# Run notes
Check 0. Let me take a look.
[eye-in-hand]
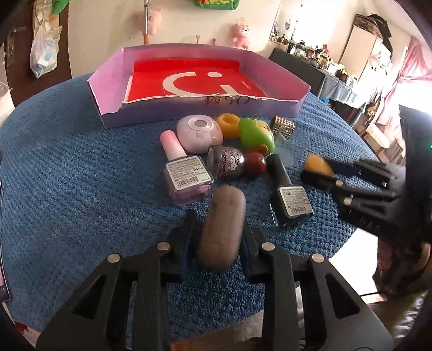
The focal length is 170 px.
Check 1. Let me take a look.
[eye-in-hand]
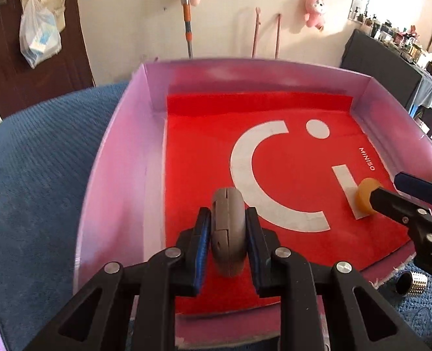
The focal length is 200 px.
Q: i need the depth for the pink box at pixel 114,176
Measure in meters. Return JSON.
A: {"answer_m": 0.118}
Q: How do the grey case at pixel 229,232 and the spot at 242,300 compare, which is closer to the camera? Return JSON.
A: {"answer": "grey case at pixel 229,232"}
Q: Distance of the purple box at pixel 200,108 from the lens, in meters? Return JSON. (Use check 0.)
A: {"answer_m": 0.193}
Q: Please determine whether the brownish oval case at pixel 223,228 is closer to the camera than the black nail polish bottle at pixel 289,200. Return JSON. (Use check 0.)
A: {"answer": true}
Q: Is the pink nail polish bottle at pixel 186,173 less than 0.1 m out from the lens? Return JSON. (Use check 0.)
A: {"answer": false}
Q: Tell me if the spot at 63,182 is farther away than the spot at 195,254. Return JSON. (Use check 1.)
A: {"answer": true}
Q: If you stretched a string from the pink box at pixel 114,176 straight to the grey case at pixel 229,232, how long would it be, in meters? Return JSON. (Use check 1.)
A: {"answer_m": 0.079}
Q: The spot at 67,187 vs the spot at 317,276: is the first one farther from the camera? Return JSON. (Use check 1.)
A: {"answer": true}
